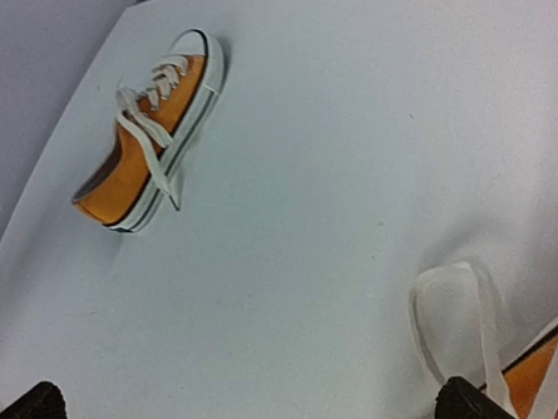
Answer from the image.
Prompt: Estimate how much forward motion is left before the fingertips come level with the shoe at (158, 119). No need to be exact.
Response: around 14 in

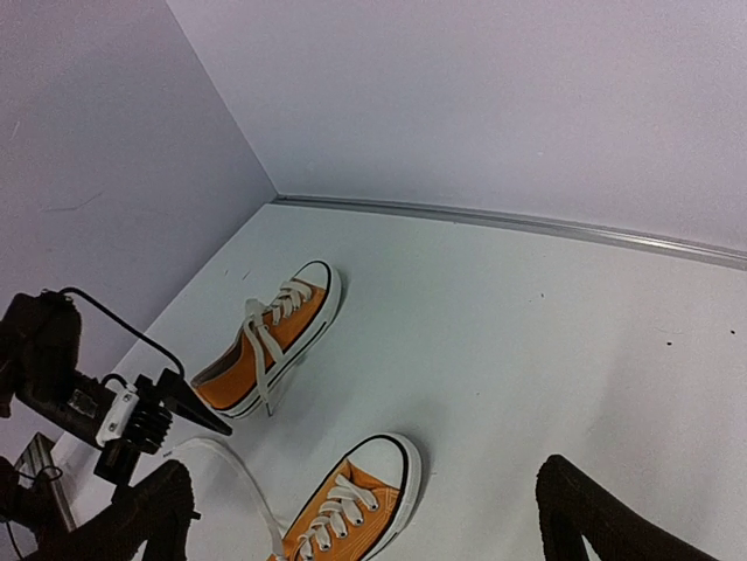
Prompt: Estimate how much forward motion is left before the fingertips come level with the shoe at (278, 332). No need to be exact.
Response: around 14 in

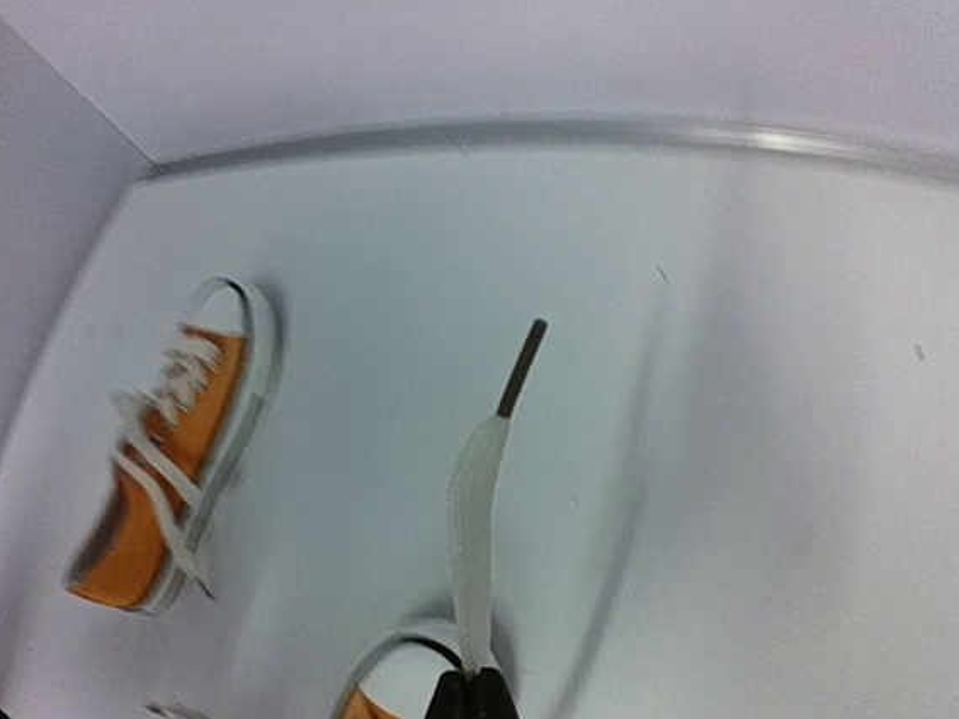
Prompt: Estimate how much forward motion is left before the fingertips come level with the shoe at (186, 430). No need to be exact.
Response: around 10 in

